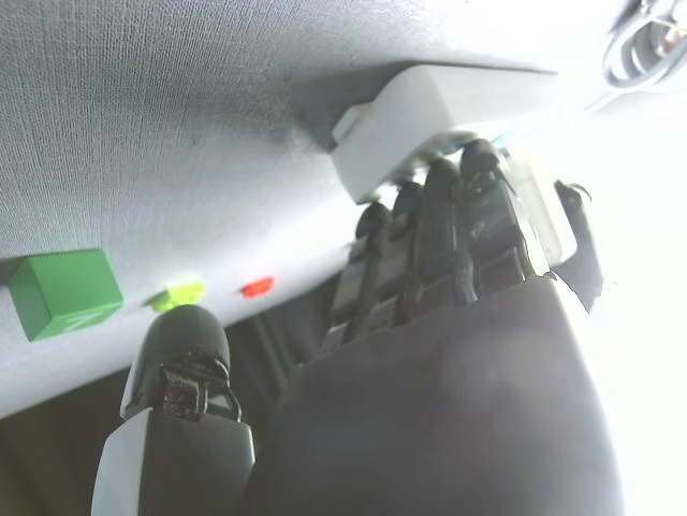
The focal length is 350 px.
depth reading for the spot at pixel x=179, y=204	167 millimeters
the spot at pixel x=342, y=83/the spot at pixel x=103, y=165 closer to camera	the spot at pixel x=103, y=165
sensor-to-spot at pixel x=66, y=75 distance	81 millimeters
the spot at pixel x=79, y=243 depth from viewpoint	156 millimeters
